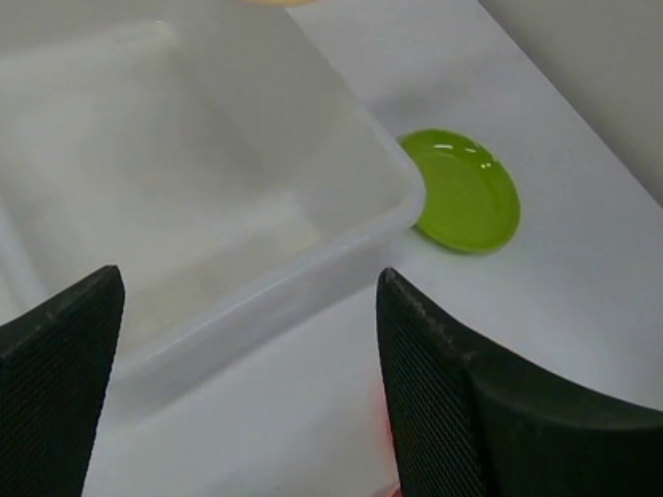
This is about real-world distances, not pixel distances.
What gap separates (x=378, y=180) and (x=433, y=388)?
0.428 metres

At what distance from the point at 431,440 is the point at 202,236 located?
47.2 centimetres

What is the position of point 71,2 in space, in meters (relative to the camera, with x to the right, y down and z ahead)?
(-0.249, -0.236, 0.567)

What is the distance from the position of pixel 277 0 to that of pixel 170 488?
1.110 ft

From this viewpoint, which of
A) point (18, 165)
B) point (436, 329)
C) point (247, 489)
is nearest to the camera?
point (436, 329)

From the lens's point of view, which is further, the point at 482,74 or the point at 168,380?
the point at 482,74

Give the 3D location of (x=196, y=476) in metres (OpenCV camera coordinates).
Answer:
(-0.099, 0.166, 0.461)

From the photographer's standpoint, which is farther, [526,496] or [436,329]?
[436,329]

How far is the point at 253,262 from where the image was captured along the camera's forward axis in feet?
1.830

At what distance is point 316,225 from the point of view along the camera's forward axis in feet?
1.965

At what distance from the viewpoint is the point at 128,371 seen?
35.4 centimetres

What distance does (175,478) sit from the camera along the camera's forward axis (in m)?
0.455

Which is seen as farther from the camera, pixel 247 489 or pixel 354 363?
pixel 354 363

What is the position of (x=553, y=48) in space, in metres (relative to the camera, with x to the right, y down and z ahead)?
(0.298, -0.270, 0.861)

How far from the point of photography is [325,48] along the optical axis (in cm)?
72.9

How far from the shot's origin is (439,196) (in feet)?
2.215

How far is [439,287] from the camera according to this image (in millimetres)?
624

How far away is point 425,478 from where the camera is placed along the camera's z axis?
10.4cm

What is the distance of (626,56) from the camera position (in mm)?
793

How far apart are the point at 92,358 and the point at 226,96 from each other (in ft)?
1.758

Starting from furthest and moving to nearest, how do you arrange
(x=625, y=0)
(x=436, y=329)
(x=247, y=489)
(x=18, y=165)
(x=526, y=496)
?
1. (x=625, y=0)
2. (x=18, y=165)
3. (x=247, y=489)
4. (x=436, y=329)
5. (x=526, y=496)

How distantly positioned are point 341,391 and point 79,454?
430 mm

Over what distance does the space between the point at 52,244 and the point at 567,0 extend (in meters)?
0.701
